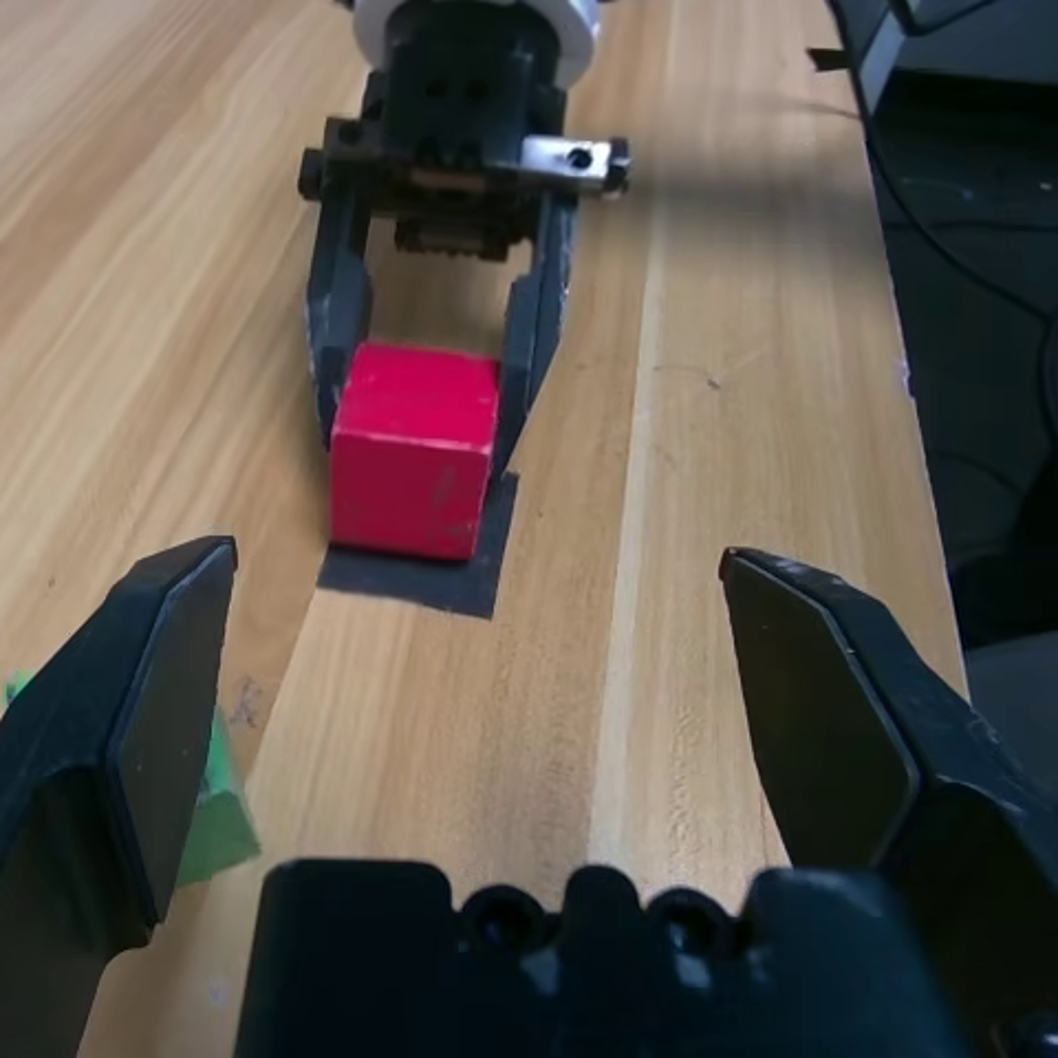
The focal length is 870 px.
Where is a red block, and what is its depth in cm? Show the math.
Location: (415, 419)
Edges: (399, 551), (424, 352)
Span in pixels = sqrt((424 - 399)^2 + (551 - 352)^2) = 201 px
Physical span ≈ 5.5 cm
Depth = focal length * physical span / span in pixels = 870 * 5.5 / 201 = 23.8 cm
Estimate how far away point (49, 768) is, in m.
0.07
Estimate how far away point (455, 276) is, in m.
0.34
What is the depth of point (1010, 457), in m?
1.38
